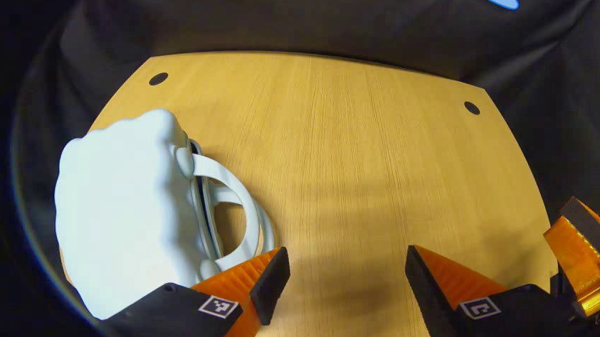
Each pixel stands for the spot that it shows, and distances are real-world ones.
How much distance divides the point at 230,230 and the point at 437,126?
0.474 m

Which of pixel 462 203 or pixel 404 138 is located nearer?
pixel 462 203

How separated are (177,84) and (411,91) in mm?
601

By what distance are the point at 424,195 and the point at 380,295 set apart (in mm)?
201

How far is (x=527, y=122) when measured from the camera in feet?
1.624

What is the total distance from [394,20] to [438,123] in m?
0.315

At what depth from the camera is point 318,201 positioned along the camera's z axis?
13.11 inches

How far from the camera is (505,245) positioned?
0.278m

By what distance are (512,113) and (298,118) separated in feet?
2.722

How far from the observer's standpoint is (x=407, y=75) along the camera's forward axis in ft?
1.766

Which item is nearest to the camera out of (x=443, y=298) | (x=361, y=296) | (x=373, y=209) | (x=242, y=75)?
(x=443, y=298)

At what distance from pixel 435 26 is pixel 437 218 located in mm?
529

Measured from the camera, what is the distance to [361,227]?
309mm

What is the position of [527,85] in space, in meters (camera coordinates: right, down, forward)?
(0.766, -0.335, 0.435)

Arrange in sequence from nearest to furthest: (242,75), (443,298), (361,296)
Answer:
(443,298) < (361,296) < (242,75)

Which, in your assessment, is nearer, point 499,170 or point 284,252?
point 284,252

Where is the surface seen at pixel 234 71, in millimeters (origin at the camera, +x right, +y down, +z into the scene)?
(-177, -269, 510)

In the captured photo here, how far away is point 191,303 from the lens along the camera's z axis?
7.6cm

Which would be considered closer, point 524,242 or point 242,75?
point 524,242

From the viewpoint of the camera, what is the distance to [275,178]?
0.353 metres

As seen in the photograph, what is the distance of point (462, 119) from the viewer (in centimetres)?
45.6

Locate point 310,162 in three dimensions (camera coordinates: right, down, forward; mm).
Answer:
(17, -11, 372)

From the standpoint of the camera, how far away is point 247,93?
18.25 inches
